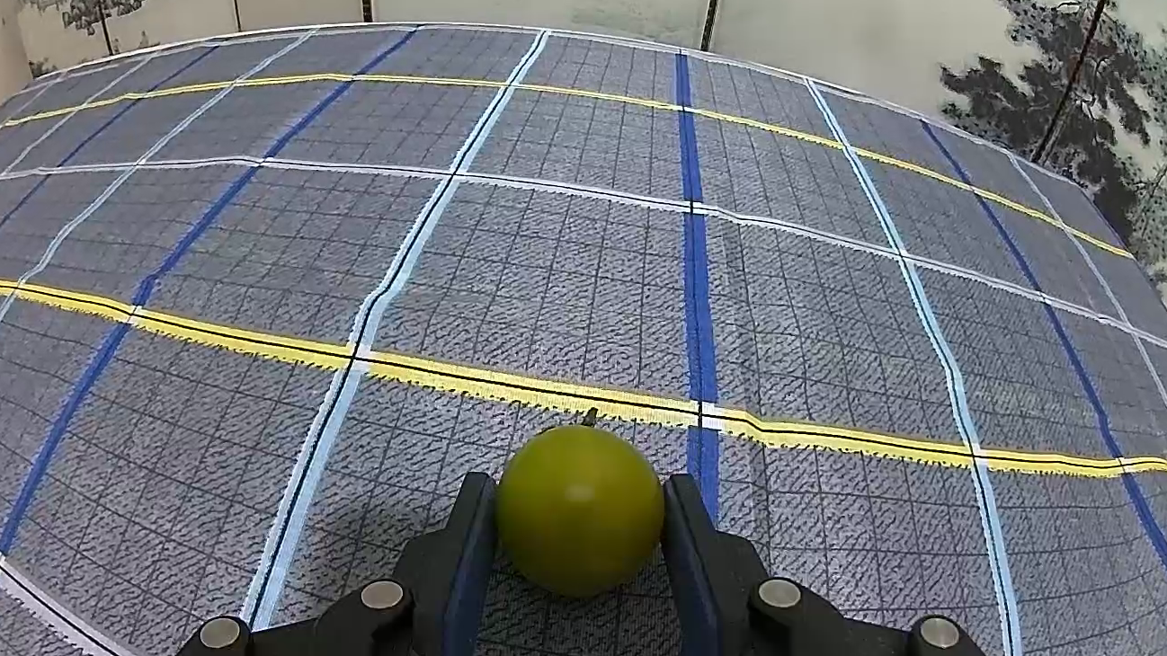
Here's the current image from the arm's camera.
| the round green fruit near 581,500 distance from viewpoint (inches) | 4 |
